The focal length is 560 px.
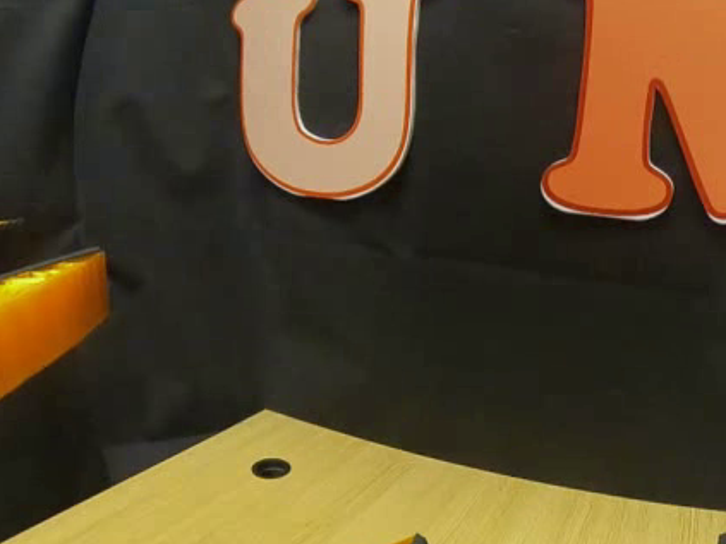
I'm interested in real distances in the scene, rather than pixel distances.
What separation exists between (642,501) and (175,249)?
711 millimetres

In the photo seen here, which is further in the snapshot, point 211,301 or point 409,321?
point 211,301

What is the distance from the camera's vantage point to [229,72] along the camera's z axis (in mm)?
651

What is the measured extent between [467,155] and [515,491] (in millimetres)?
455

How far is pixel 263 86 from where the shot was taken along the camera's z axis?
0.62m

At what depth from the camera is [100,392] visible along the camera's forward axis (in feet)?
2.30

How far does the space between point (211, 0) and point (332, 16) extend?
0.22m

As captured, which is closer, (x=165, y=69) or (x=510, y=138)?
(x=510, y=138)

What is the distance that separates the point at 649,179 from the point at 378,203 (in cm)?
28.1

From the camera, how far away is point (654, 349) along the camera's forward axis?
0.46 m

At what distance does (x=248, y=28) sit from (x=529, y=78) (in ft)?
1.20

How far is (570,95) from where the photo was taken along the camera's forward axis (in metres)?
0.42

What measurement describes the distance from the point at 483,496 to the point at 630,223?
0.41m

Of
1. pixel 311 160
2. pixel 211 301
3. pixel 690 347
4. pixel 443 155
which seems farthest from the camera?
pixel 211 301

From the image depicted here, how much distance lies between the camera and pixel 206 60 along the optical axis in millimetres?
663

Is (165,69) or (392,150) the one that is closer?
(392,150)

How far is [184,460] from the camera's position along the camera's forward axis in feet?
2.44

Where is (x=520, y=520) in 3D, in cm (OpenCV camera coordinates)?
(16.2, 32.4, 55.4)

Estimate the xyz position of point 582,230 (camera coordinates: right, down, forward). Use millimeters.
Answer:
(193, -44, 462)

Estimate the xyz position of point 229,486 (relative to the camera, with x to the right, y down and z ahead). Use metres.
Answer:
(-0.200, 0.307, 0.678)

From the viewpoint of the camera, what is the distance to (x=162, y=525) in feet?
1.96

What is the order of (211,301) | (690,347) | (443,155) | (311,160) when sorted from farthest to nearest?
1. (211,301)
2. (311,160)
3. (443,155)
4. (690,347)

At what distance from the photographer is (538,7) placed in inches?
16.14
